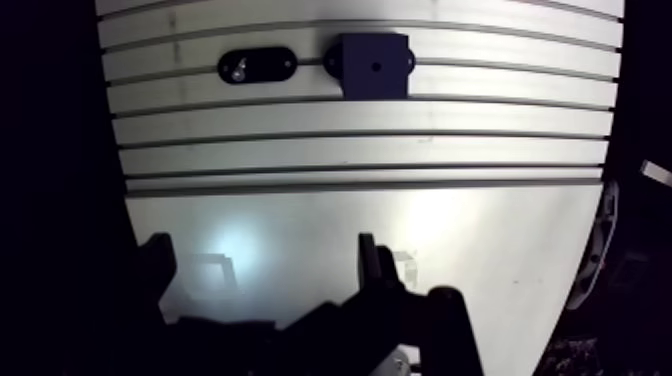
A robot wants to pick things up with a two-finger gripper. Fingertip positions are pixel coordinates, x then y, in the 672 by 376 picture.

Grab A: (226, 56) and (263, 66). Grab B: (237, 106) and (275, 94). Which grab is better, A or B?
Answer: A

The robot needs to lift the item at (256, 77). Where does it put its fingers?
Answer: [[240, 46], [248, 93]]

